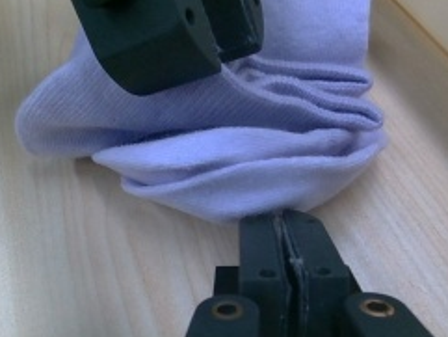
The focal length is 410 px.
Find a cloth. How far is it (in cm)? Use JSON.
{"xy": [251, 142], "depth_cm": 8.8}
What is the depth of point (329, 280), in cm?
6.8
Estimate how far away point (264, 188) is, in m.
0.09
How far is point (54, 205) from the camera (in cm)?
12.9
